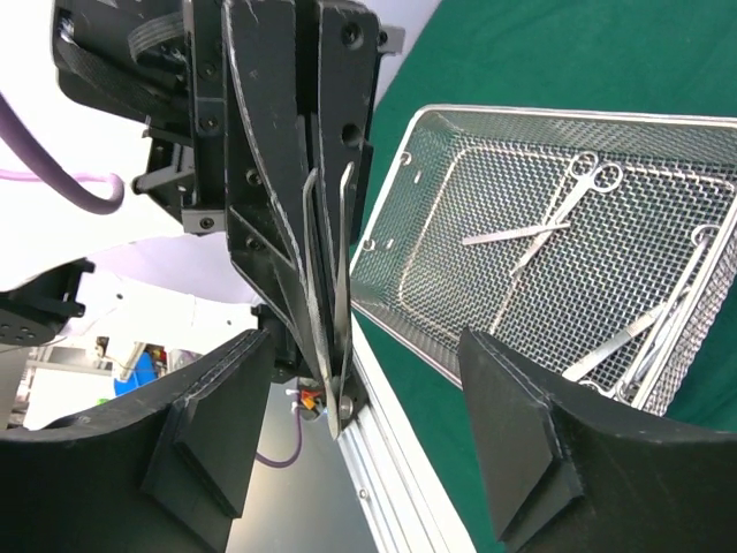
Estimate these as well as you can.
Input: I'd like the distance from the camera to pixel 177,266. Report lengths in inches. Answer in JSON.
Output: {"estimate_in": 32.2}
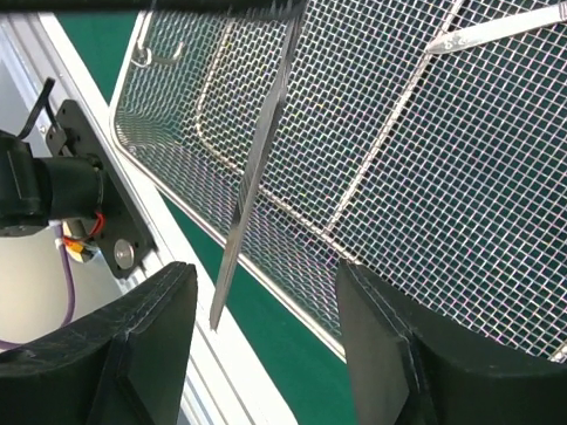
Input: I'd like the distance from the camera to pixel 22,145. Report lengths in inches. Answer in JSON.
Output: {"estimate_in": 15.4}
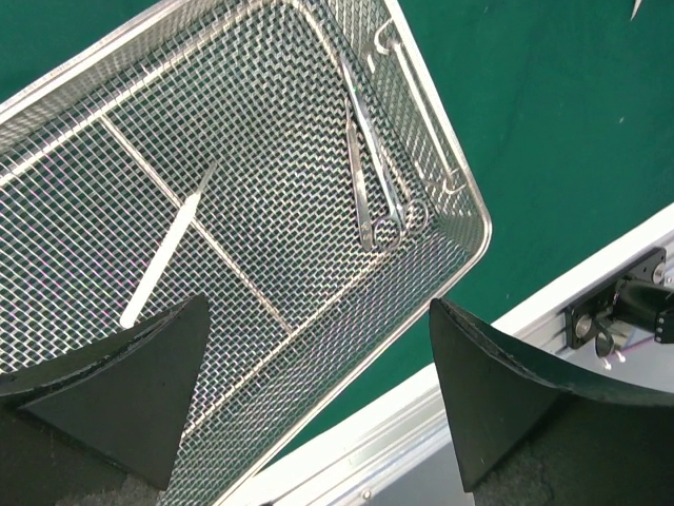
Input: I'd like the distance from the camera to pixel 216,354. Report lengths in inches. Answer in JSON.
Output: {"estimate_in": 12.3}
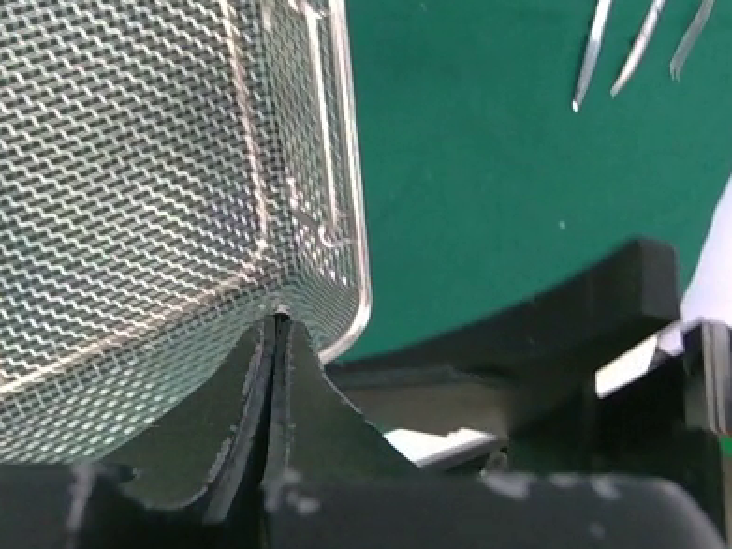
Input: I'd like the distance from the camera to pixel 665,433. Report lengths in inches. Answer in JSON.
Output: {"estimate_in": 6.8}
